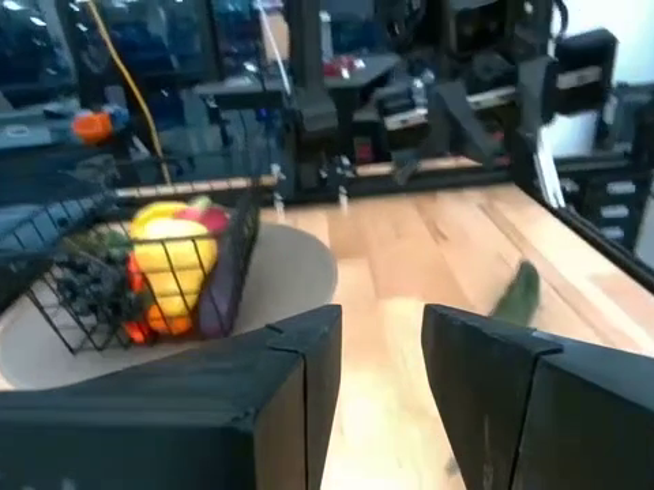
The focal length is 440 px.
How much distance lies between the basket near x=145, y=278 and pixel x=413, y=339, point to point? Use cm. 27
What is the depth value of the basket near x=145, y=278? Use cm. 43
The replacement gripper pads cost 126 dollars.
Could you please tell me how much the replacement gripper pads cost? The replacement gripper pads cost 126 dollars.
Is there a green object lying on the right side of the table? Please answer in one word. Yes
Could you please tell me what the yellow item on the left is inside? The yellow item is inside a black wire basket.
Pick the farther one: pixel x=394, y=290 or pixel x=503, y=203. pixel x=503, y=203
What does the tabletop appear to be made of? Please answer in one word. Wood
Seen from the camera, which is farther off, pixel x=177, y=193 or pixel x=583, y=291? pixel x=177, y=193
